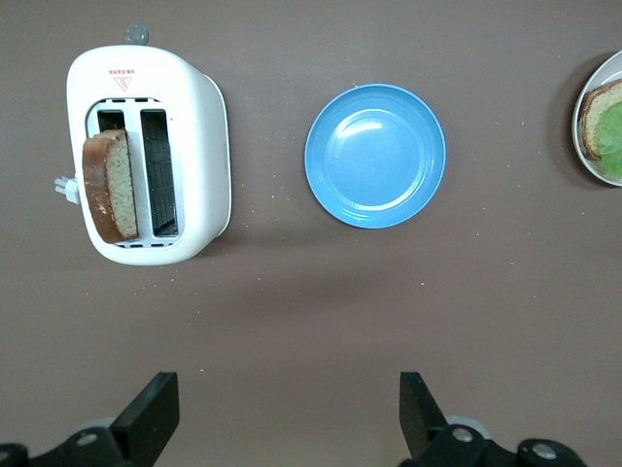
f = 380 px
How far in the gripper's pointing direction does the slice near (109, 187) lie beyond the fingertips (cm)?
Around 17.6 centimetres forward.
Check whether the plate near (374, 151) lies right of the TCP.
yes
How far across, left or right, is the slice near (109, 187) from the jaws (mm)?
Best guess: 172 millimetres left.
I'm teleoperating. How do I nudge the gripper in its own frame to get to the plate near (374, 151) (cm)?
The fingertips will meet the plate near (374, 151) after a gripper-frame move of 9.6 centimetres right, 15.2 centimetres up and 39.1 centimetres forward.
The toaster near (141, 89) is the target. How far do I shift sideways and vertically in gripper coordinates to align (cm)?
Move the gripper 15.8 centimetres left and 18.7 centimetres up.
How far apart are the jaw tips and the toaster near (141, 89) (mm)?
Around 327 millimetres, I'd say.
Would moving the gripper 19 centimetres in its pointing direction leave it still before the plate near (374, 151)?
yes
